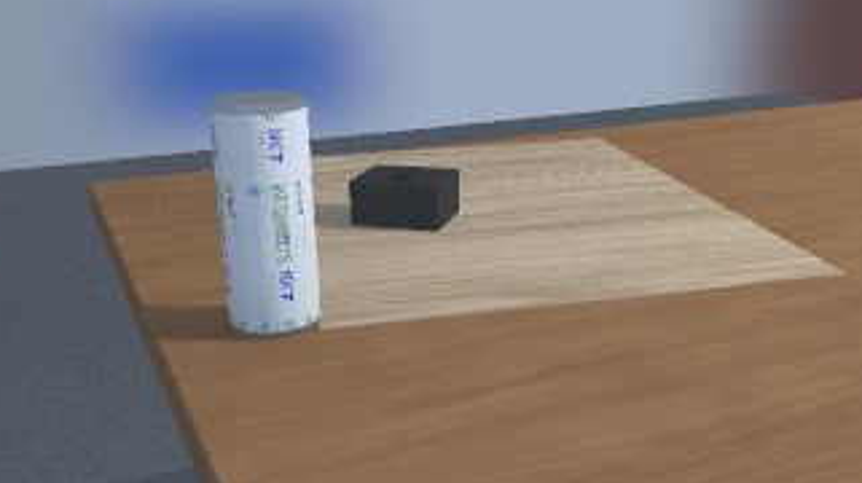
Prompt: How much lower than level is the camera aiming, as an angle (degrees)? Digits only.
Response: 18

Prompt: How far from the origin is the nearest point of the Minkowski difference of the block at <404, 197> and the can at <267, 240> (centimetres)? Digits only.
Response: 16.9

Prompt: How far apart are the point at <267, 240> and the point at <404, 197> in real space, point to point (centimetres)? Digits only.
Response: 22.2

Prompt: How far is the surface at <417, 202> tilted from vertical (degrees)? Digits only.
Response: 0

